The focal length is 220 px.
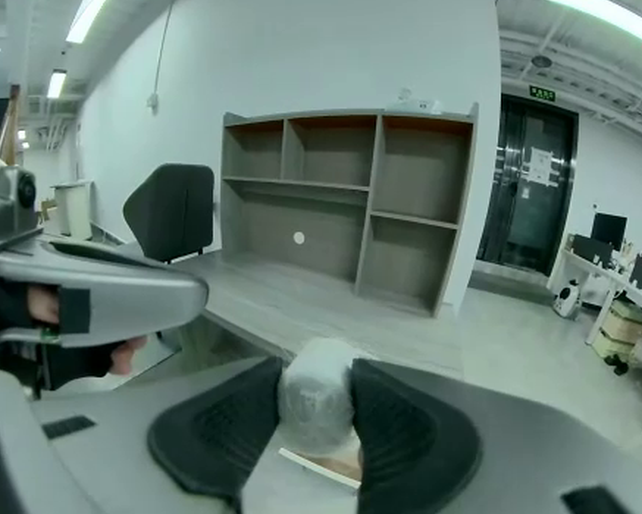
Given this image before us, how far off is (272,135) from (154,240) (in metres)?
0.633

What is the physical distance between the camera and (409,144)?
625 millimetres

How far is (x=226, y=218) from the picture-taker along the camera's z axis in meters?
0.916

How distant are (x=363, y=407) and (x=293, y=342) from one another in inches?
16.55

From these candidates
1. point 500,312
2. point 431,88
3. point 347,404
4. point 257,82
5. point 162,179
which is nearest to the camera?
point 347,404

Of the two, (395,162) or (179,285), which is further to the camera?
(395,162)

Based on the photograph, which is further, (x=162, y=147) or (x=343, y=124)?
(x=162, y=147)

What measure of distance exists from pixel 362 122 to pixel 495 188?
296.7 cm

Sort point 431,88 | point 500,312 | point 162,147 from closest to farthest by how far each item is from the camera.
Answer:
point 431,88 → point 162,147 → point 500,312

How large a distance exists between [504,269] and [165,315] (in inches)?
142.48

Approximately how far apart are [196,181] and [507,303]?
130.70 inches

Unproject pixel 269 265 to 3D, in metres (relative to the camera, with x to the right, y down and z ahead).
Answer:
(-0.214, 0.034, 0.905)

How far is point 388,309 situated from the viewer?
0.650 m

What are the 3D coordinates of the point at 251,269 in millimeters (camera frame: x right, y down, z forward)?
(-270, 49, 843)

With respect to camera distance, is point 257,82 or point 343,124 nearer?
point 343,124

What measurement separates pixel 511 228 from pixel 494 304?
1161mm

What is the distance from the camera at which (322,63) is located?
65.2 cm

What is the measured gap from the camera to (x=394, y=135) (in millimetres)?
636

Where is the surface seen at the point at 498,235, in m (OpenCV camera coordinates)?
(2.499, -0.293, 2.611)

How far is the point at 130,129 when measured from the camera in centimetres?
137.7

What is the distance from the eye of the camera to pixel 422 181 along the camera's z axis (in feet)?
2.097

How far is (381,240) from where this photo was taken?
2.466ft

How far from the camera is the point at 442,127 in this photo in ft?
1.702
